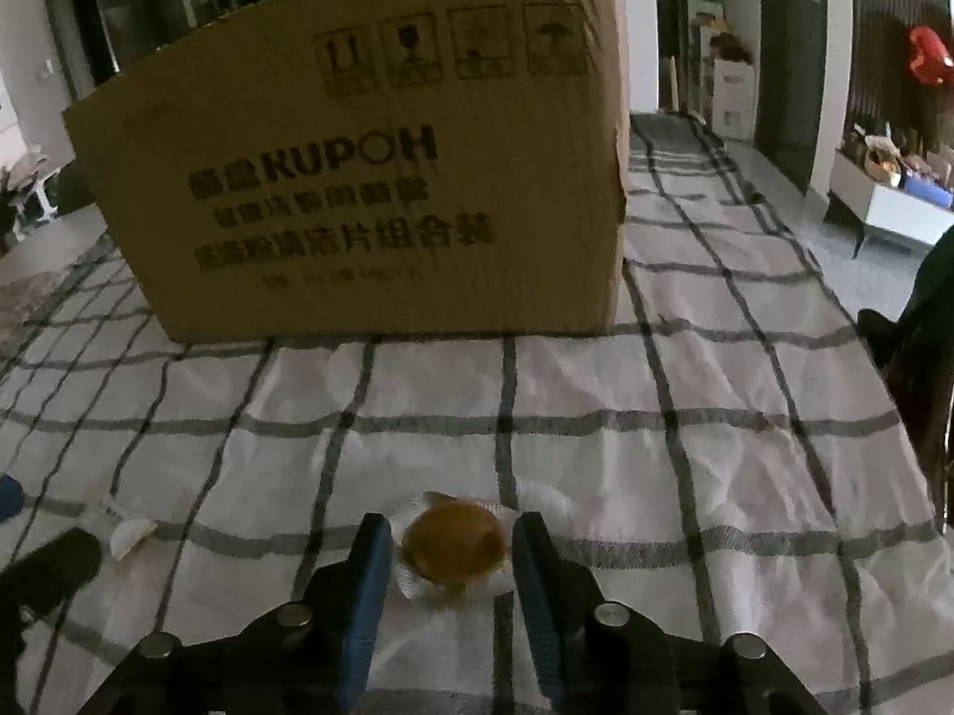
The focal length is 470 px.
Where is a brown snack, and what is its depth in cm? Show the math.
Pixel: (454, 542)
Edges: (422, 575), (489, 512)
Size in pixels = √((489 - 422)² + (575 - 512)²) = 92 px
Physical size ≈ 2.5 cm
Depth = focal length × physical size / size in pixels = 470 × 2.5 / 92 = 12.8 cm
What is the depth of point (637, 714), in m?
0.050
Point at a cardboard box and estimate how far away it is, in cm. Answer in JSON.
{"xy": [391, 146], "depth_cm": 13.6}
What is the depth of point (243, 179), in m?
0.149
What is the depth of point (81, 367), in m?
0.242
